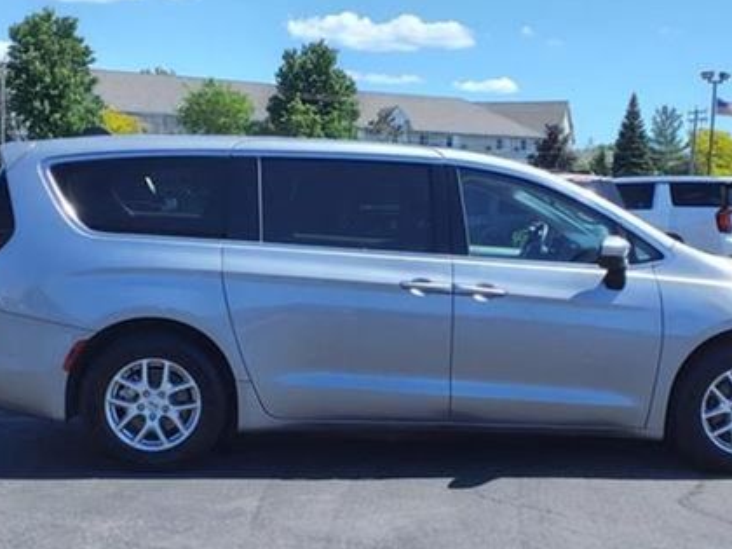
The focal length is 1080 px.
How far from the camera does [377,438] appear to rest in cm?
652

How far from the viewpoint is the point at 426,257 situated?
229 inches

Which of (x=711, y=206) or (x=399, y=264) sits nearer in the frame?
(x=399, y=264)

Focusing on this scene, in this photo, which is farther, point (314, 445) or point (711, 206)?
point (711, 206)

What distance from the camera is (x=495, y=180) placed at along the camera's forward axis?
597cm

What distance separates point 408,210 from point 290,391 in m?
1.18

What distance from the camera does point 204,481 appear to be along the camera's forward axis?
567 centimetres

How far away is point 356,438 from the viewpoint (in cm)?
655

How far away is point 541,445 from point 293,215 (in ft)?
6.61

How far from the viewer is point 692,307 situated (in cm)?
573

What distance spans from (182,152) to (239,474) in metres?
1.80

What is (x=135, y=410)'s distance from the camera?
19.2ft

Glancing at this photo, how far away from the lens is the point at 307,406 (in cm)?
582

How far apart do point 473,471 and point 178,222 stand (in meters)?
2.11

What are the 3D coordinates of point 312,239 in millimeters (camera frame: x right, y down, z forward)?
(-288, -188, 5895)

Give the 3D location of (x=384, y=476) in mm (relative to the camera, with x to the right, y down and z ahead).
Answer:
(98, 1082, 5732)

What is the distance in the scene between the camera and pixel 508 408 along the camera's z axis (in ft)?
18.9

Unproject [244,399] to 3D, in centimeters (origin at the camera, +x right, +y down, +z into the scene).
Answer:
(-65, 68, 583)

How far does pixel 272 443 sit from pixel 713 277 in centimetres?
273

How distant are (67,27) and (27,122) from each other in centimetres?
789

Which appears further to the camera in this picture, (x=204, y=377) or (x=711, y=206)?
(x=711, y=206)
